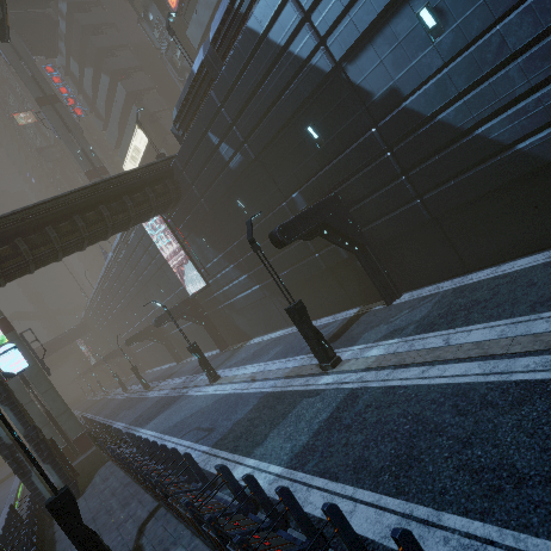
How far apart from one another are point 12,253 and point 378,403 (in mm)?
17566

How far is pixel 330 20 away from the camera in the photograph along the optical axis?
11592 mm

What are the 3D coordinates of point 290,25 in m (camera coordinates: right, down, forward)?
(0.54, -8.51, 12.67)

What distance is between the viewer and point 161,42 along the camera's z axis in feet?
116

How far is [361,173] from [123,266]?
102 ft

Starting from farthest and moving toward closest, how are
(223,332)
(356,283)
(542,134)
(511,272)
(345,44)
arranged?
1. (223,332)
2. (356,283)
3. (345,44)
4. (511,272)
5. (542,134)

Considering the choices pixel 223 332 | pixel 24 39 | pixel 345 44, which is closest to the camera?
pixel 345 44

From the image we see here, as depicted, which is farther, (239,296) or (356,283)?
(239,296)

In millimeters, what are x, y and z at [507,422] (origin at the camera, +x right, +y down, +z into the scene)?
(3698, 2330, 5949)

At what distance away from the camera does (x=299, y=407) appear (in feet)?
37.6

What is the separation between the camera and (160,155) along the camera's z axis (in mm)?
28936

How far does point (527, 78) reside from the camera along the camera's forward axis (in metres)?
8.84

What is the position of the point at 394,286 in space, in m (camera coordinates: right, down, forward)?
(4.76, 0.43, 14.96)

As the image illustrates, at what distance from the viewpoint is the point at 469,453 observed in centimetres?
589

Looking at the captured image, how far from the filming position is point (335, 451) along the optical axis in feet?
27.0

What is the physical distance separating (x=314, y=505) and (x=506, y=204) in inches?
375

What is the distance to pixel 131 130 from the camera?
48421 mm

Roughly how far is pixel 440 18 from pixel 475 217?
18.8ft

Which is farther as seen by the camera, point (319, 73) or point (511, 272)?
point (319, 73)

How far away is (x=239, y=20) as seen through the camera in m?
14.6

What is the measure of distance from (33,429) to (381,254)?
1632cm

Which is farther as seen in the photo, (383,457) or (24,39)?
(24,39)

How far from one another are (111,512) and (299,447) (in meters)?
8.07
